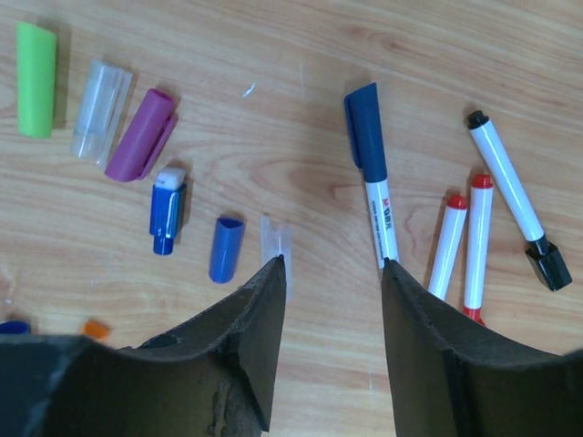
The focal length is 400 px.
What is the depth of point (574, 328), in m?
0.230
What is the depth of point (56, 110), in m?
0.164
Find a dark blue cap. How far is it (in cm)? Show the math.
Position in the image: (361, 102)
Endpoints: (359, 89), (371, 182)
Span in pixels = sqrt((371 - 359)^2 + (182 - 89)^2) = 94 px
True span ≈ 4.0 cm
Depth = focal length * true span / span in pixels = 400 * 4.0 / 94 = 17.0 cm
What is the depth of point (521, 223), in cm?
19.2
